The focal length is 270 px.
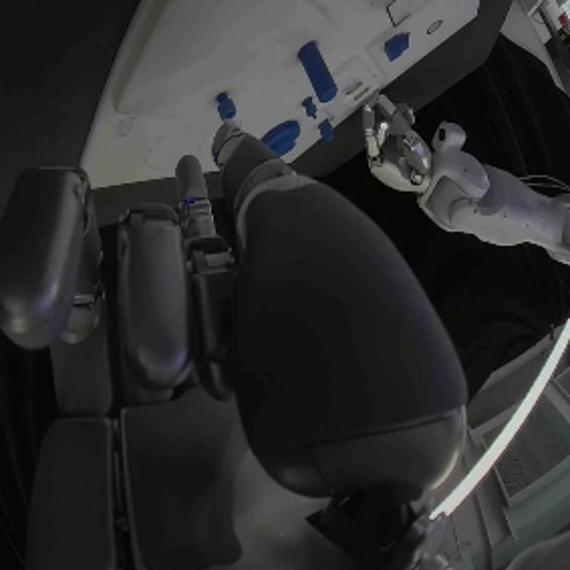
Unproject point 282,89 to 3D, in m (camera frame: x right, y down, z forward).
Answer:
(0.000, -0.134, 0.206)

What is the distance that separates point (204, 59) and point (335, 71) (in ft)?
0.581

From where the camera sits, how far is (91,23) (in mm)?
84

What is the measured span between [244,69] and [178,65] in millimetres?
52

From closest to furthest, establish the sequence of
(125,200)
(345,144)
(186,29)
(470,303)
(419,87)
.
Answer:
(186,29)
(125,200)
(419,87)
(345,144)
(470,303)

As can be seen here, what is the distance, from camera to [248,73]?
0.165 m

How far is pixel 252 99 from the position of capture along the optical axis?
7.81 inches

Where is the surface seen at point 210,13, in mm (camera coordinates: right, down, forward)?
(-36, -108, 101)

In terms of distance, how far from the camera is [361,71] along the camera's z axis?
0.871 ft

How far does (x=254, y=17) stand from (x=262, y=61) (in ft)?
0.135

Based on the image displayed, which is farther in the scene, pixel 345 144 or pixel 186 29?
pixel 345 144

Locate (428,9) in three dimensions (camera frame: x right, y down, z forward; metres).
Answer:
(0.155, -0.213, 0.192)

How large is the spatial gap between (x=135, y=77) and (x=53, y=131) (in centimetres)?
8.0

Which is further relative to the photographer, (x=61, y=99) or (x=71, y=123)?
(x=71, y=123)

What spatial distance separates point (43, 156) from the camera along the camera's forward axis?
0.139 meters

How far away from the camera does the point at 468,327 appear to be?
1.088 m

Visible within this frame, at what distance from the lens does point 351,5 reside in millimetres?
160

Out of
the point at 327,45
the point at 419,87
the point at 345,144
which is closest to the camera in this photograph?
the point at 327,45

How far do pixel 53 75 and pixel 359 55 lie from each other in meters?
0.277

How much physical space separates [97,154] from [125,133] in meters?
0.029

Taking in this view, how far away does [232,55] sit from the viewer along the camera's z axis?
139mm

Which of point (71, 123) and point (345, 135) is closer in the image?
point (71, 123)

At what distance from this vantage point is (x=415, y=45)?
262 mm
